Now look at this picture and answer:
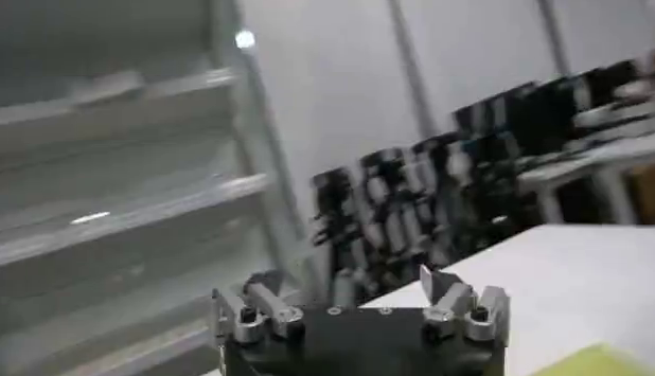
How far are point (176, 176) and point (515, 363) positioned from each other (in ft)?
4.23

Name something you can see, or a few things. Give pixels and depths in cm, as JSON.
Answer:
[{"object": "green shirt", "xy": [604, 362], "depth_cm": 30.0}]

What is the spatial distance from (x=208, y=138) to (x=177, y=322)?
2.296ft

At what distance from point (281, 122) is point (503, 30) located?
5.532ft

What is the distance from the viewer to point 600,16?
246.7 cm

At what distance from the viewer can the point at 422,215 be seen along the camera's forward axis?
4.934 feet

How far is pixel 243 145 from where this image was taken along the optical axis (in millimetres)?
1385

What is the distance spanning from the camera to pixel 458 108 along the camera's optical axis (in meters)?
2.08

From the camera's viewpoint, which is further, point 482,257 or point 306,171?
point 306,171

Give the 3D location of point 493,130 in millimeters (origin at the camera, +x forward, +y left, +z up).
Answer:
(1506, -719, 248)

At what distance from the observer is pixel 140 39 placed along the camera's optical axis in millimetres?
1250

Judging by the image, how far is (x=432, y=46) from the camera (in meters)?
2.06

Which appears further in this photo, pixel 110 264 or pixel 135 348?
pixel 110 264

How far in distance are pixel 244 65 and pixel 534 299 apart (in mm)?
910

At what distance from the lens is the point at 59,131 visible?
104.4cm

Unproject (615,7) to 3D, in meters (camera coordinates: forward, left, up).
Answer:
(2.515, -2.092, 1.310)

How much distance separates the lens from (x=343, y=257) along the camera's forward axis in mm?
1251

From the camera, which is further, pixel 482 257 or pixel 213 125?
pixel 213 125
